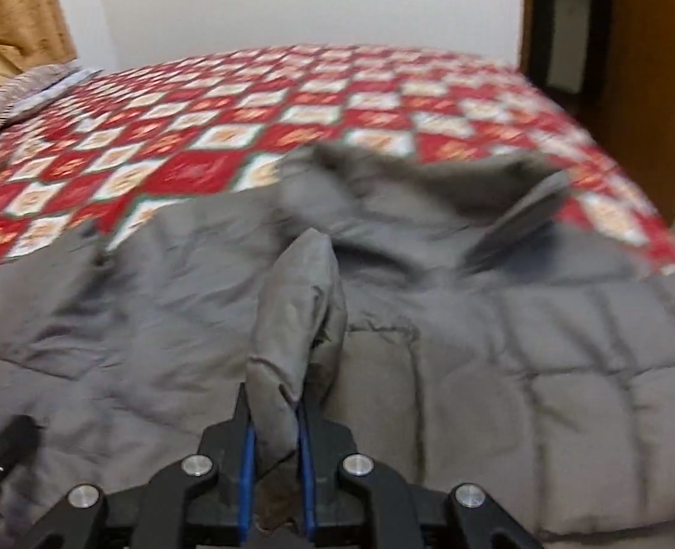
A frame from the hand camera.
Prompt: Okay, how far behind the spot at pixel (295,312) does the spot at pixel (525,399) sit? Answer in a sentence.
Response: The camera's distance to the spot at pixel (525,399) is greater than its distance to the spot at pixel (295,312) by 2.4 in.

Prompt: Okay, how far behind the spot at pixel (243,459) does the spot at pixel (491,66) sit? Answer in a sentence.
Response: The camera's distance to the spot at pixel (491,66) is greater than its distance to the spot at pixel (243,459) by 31.1 in.

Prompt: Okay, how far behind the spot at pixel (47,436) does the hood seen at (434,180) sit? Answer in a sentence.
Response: The camera's distance to the hood seen at (434,180) is greater than its distance to the spot at pixel (47,436) by 6.3 in.

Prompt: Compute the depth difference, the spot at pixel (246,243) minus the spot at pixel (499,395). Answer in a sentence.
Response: The depth gap between the spot at pixel (499,395) and the farther spot at pixel (246,243) is 3.1 in.

